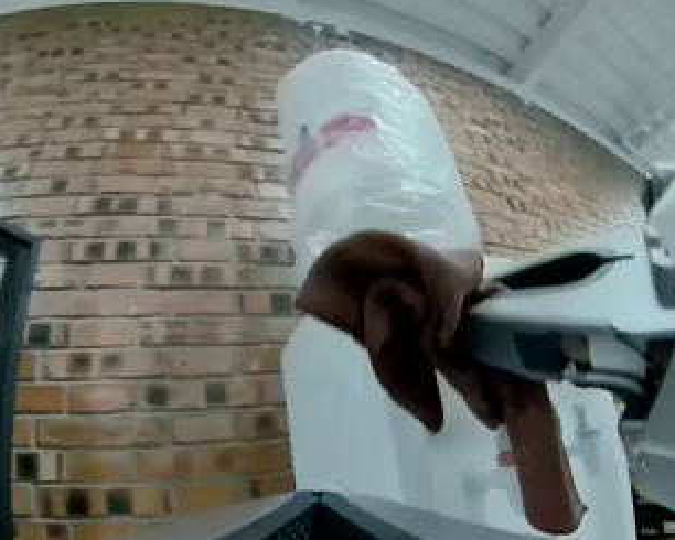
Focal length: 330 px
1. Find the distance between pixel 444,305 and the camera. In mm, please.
141
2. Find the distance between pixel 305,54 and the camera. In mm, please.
1247
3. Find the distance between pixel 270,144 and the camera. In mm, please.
896
